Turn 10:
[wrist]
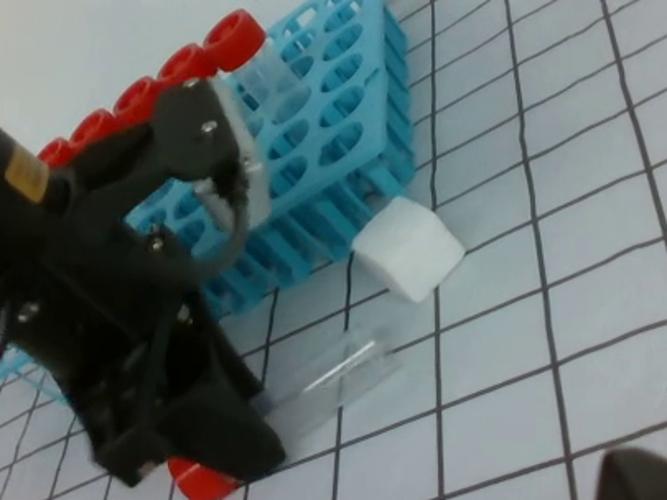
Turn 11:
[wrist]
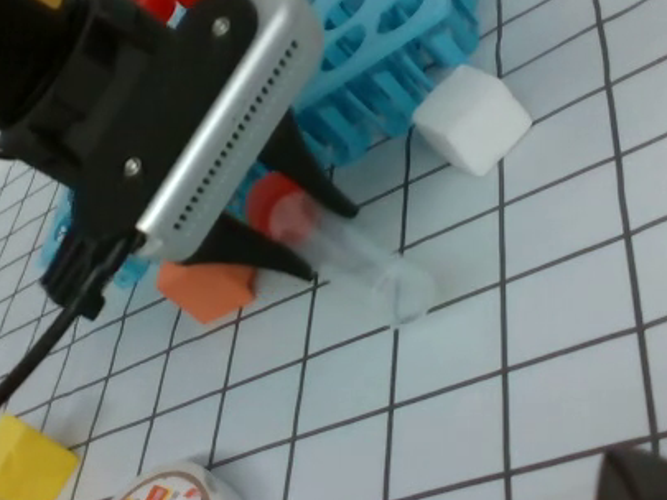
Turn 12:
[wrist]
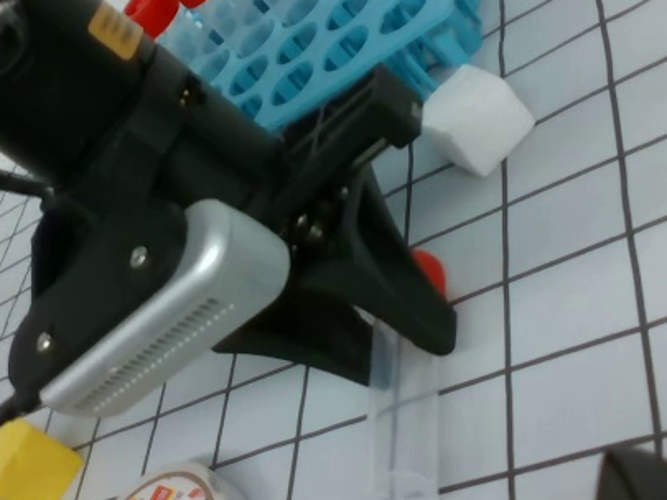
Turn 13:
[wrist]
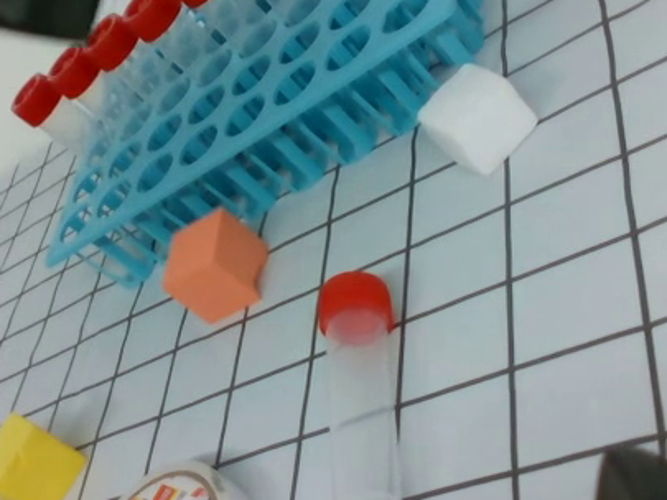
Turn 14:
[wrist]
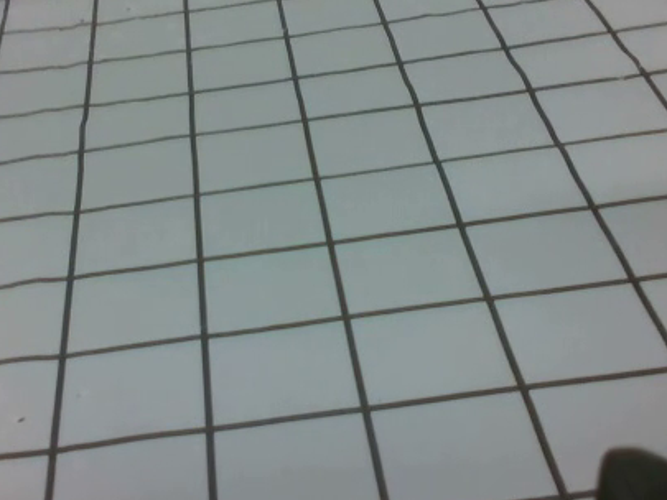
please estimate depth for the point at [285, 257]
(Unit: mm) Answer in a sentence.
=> The image puts the point at [285, 257] at a depth of 357 mm.
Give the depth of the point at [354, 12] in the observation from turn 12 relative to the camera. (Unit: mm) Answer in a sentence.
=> The camera depth at the point at [354, 12] in the observation from turn 12 is 479 mm.
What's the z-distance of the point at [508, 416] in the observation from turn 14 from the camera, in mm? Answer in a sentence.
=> Along the camera's viewing axis, the point at [508, 416] in the observation from turn 14 is 303 mm out.
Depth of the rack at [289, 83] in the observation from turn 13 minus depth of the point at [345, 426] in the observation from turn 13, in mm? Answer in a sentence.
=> From the camera, the rack at [289, 83] in the observation from turn 13 is more distant than the point at [345, 426] in the observation from turn 13 by 94 mm.
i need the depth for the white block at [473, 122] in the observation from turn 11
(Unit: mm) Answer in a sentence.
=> From where the picture was taken, the white block at [473, 122] in the observation from turn 11 is about 397 mm away.
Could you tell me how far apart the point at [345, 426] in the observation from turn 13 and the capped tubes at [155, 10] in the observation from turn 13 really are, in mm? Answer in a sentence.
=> Measured in 3D, the distance from the point at [345, 426] in the observation from turn 13 to the capped tubes at [155, 10] in the observation from turn 13 is 242 mm.
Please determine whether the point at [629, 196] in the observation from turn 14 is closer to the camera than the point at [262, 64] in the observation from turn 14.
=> yes
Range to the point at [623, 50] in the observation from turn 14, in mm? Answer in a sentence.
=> Measured from the camera, the point at [623, 50] in the observation from turn 14 is 454 mm away.
